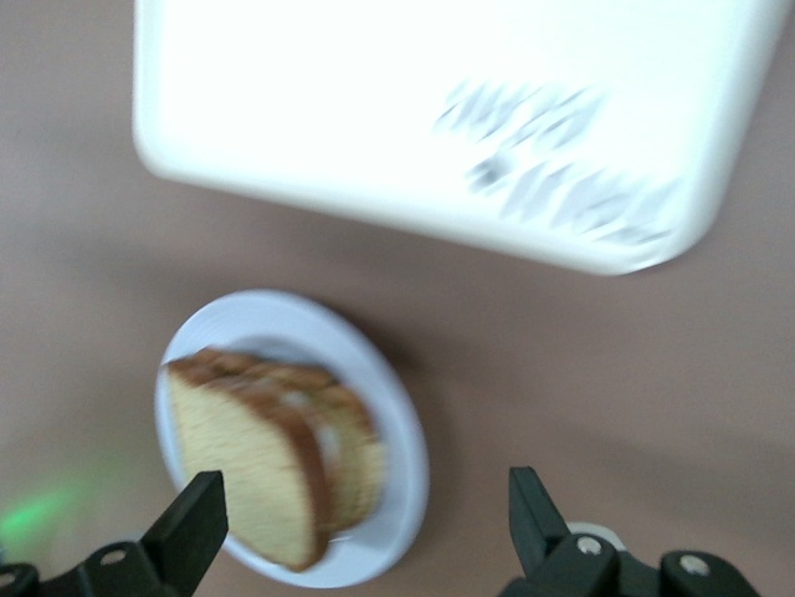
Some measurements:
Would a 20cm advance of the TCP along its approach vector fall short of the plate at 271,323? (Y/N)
N

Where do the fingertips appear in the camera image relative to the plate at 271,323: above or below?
below

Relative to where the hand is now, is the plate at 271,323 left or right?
left

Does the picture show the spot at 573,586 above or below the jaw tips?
below

